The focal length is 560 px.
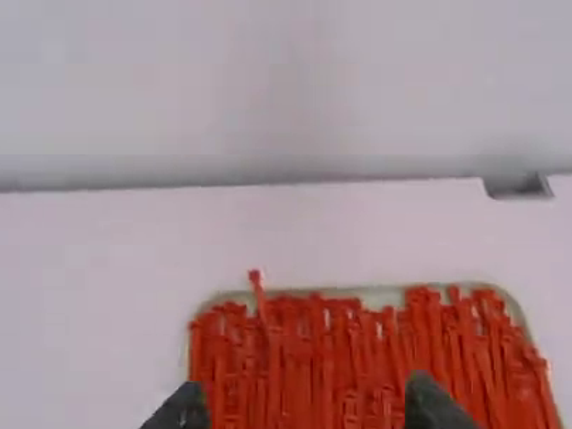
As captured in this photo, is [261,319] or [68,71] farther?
[68,71]

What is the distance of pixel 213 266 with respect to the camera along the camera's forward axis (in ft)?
1.569

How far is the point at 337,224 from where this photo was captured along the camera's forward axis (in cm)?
51.0

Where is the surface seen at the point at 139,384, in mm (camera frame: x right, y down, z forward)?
(-107, 124, 407)

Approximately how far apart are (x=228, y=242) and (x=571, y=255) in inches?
12.04

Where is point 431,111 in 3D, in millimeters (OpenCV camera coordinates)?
(136, -97, 514)

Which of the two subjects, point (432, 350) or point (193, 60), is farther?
point (193, 60)

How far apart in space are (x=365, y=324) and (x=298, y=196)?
154 mm

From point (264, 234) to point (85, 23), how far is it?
0.229 meters

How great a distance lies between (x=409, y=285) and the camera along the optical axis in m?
0.454

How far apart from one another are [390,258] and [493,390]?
139 mm

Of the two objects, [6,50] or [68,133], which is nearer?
[6,50]

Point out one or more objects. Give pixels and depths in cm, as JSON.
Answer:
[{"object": "flat tray", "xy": [361, 293], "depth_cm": 45.3}, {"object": "small grey bracket", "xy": [517, 187], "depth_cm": 55.3}]

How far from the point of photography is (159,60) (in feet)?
1.541

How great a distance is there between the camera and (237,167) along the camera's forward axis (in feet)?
1.825

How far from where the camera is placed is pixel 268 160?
1.809 feet

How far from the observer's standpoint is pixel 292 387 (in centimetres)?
39.3

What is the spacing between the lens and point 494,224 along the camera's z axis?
509 mm
